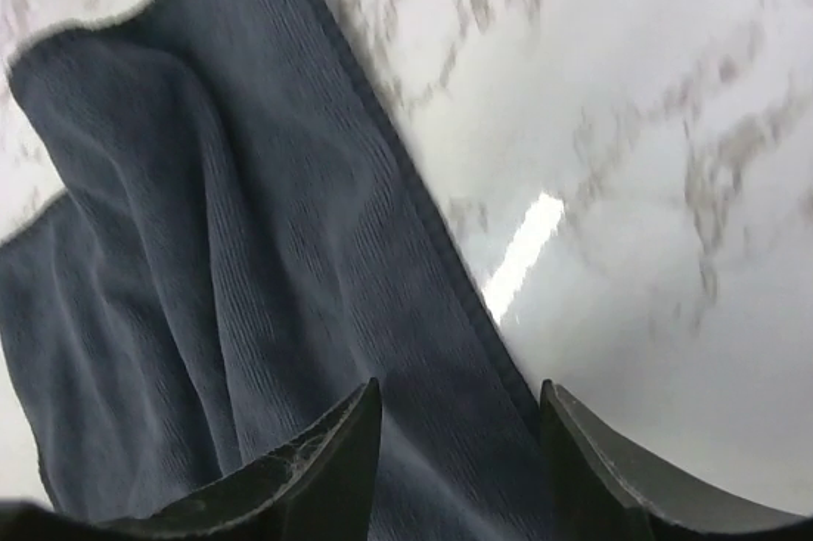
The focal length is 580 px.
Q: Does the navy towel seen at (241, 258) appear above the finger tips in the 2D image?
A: yes
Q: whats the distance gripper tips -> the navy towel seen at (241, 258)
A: about 9 cm
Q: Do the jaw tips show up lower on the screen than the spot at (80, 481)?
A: no
